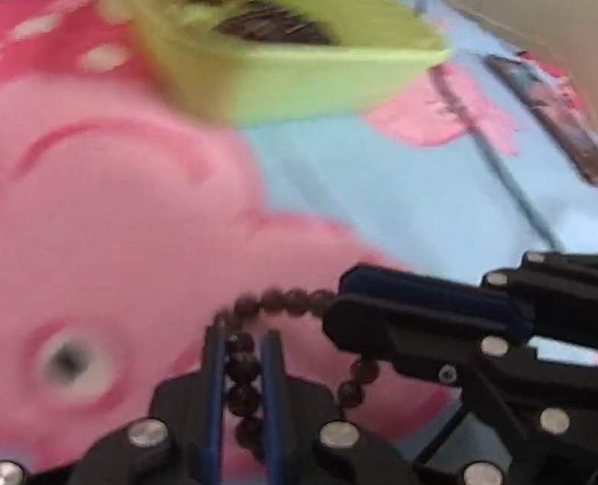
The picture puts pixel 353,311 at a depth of 12.8 cm.
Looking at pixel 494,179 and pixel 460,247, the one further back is pixel 494,179.
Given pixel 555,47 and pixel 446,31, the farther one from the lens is pixel 555,47.
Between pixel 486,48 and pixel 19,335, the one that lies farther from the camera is pixel 486,48.
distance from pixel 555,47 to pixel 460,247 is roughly 49.2 cm
